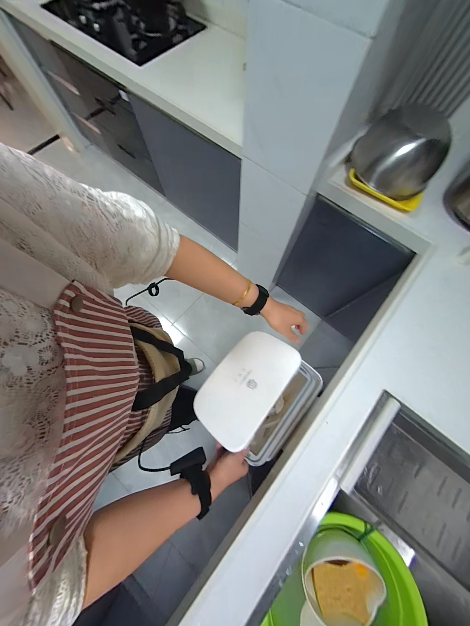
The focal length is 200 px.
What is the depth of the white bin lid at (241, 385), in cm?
45.9
